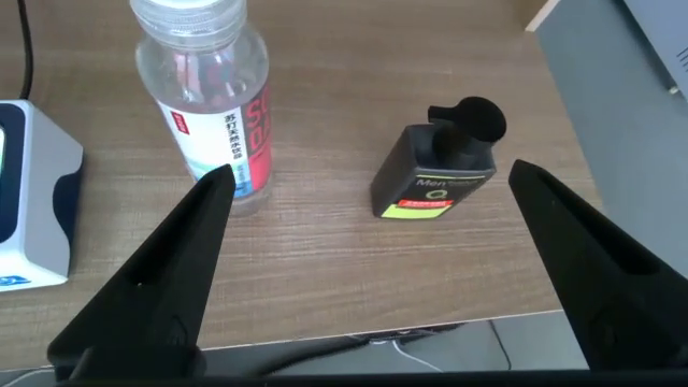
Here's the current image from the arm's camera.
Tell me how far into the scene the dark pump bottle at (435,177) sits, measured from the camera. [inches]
9.5
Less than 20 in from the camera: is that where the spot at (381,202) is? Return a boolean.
true
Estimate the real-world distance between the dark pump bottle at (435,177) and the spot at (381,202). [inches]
2.8
